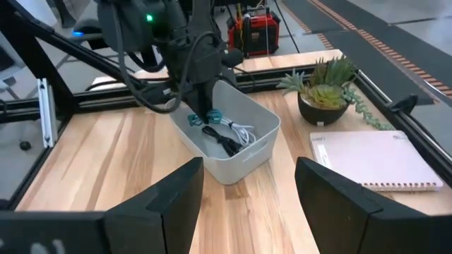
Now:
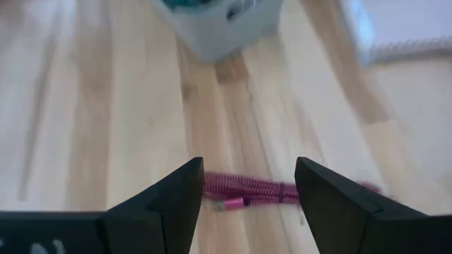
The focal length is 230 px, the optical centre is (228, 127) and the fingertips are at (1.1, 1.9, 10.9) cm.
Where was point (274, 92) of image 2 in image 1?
[265, 209]
